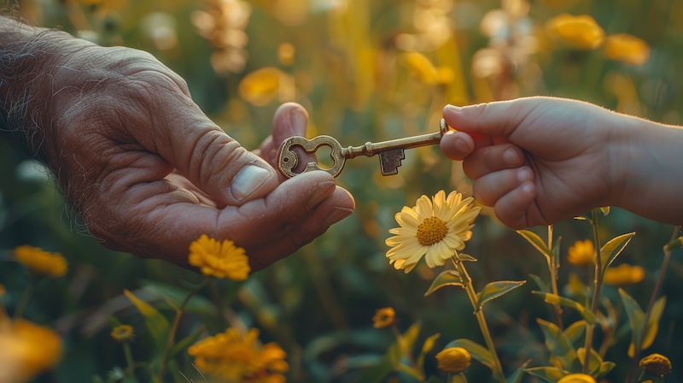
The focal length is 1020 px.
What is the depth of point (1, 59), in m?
0.498
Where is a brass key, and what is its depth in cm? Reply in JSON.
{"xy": [347, 153], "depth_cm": 43.8}
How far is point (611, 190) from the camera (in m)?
0.419
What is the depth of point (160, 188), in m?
0.455
